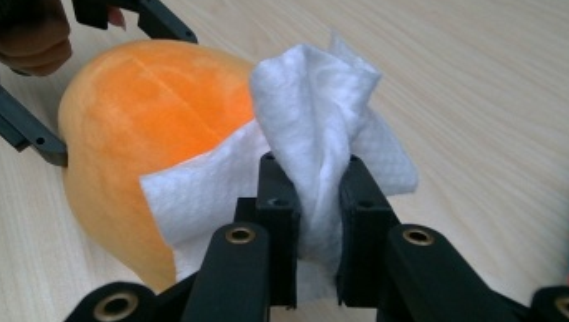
Q: Assess if the crumpled white wet wipe located at (319, 143) is at a larger distance from the camera than the point at (148, 236). Yes or no?
A: no
Q: Report the point-to-point distance between the orange plush located at (145, 133) and the crumpled white wet wipe located at (319, 143). Answer in centimetres. Reply in plain English.
A: Just about 5.9 centimeters.
Q: I'd like to know the distance between the point at (153, 312) and the point at (403, 14). Answer in centimetres. Reply in plain English.
A: Approximately 37.3 centimeters.
Q: How far away from the viewer does the orange plush located at (145, 133) sit? Answer in centimetres. Reply in plain English.
A: The camera is 11.4 centimeters from the orange plush located at (145, 133).
Q: Depth of the point at (442, 181) from the viewer? Answer in centimetres. Reply in plain English.
A: The camera is 23.7 centimeters from the point at (442, 181).
Q: I want the depth gap: how far behind the point at (231, 113) is the point at (403, 14)? Answer in centimetres. Reply in plain English.
A: My estimate is 23.9 centimeters.
